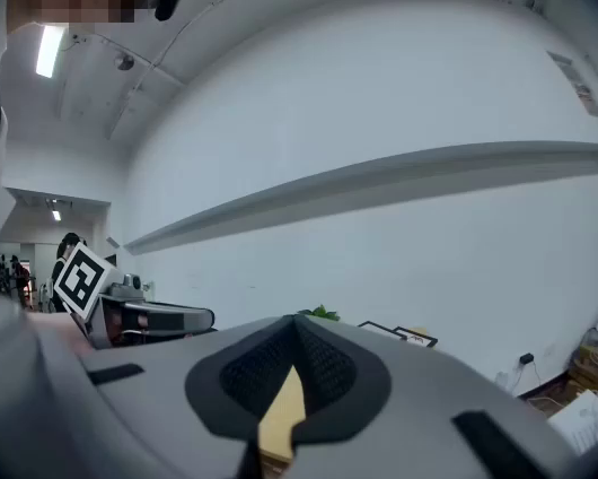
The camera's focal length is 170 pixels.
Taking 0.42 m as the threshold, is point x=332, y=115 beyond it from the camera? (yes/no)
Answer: Yes.
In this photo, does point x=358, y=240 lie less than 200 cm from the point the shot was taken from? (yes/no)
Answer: Yes.
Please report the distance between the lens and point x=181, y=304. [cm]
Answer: 135.2 cm.
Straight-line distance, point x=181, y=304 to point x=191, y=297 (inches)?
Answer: 8.5 in.
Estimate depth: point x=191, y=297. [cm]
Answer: 128.4 cm.
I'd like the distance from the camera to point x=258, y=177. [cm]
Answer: 82.2 cm.
